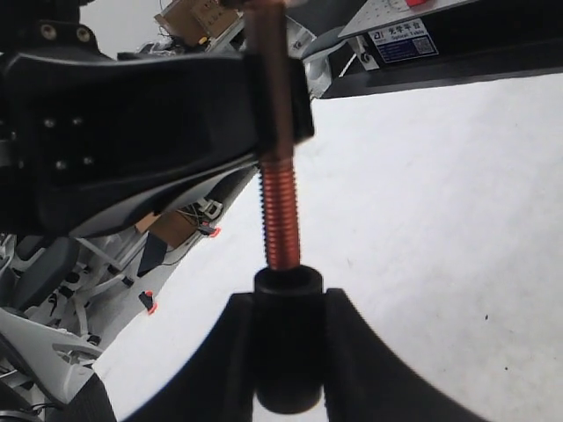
1. So how far away from us is the short black sleeve at (288,283) in this picture?
Roughly 4.2 inches
2. How far back from pixel (286,301) is pixel (329,246) along the optical axis?
Roughly 16.3 inches
3. What's the range from the camera to pixel (453,260)?
Roughly 15.6 inches
